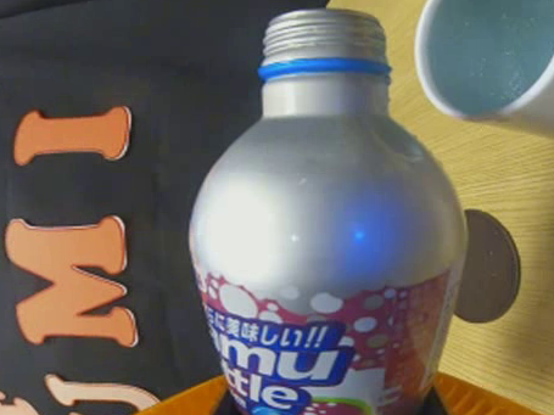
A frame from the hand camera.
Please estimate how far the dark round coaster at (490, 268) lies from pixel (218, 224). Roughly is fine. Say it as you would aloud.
one hundred seventy-three millimetres
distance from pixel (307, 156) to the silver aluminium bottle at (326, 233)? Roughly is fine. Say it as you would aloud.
nineteen millimetres
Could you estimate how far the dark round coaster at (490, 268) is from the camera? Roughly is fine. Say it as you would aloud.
one hundred ninety-five millimetres
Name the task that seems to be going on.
Grasping or moving a bottle.
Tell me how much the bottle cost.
The photo doesn't show what the bottle cost.
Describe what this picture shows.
A silver bottle with a colourful label and no cap is seen close up in front of a light wooden surface and a dark cloth with orange letters, with a white cup and a dark round disc nearby.
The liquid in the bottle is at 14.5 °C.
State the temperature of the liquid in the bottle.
The liquid in the bottle is at 14.5 °C.
